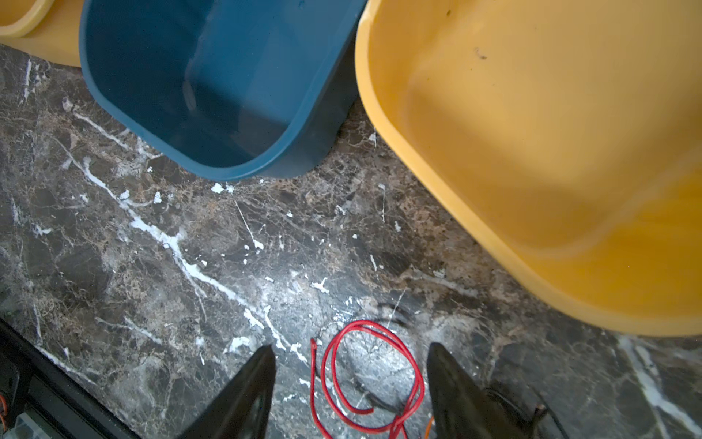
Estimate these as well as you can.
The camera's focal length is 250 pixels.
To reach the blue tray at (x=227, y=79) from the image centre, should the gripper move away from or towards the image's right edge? away from
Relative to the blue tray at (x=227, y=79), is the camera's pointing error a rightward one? yes
